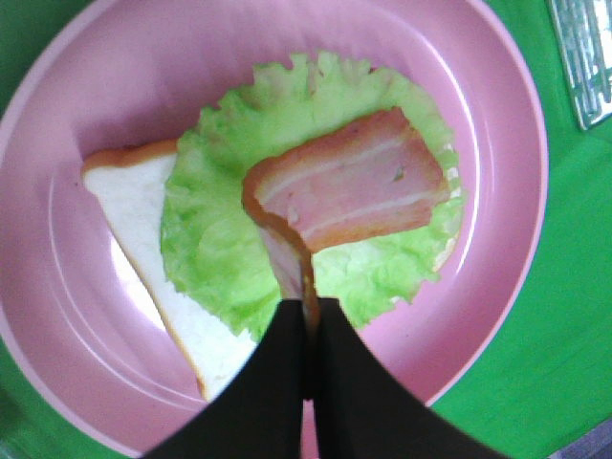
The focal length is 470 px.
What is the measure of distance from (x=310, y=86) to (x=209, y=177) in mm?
45

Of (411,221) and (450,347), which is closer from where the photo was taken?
(411,221)

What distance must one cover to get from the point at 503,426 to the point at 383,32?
24.8 cm

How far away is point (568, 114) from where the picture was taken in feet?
0.78

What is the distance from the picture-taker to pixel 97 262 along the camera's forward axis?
172 millimetres

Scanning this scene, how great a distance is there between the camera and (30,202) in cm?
14.9

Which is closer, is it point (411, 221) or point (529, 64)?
point (411, 221)

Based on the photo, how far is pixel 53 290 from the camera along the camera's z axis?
163mm

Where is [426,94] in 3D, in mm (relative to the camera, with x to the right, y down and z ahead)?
(45, -43, 176)

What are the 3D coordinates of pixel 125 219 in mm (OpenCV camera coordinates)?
(-58, 4, 155)

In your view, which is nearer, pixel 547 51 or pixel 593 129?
pixel 547 51

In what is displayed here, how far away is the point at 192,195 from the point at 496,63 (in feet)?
0.41

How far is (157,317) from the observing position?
18.8 cm

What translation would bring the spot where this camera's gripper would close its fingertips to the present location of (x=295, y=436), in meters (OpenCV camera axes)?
(-0.001, 0.000, -0.055)

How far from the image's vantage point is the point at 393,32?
0.18 meters

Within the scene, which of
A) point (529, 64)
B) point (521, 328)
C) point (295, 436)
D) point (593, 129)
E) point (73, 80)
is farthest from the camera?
point (521, 328)

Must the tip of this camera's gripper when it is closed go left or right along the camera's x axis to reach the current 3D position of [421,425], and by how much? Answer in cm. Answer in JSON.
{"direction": "right", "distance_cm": 1.6}

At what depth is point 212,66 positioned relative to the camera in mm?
167

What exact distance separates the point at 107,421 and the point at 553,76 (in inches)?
9.49

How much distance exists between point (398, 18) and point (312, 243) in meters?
0.09

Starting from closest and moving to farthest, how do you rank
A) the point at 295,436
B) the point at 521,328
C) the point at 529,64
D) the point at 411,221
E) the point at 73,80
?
the point at 295,436, the point at 73,80, the point at 411,221, the point at 529,64, the point at 521,328

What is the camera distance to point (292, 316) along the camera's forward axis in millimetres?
105

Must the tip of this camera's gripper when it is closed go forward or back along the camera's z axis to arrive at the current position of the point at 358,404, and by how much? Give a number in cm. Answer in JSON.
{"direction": "back", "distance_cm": 4.8}

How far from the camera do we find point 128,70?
0.16m

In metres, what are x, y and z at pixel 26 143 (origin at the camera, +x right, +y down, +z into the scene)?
(-0.081, -0.019, 0.140)

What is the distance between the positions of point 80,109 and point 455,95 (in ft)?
0.47

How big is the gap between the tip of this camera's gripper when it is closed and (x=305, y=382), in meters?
0.02
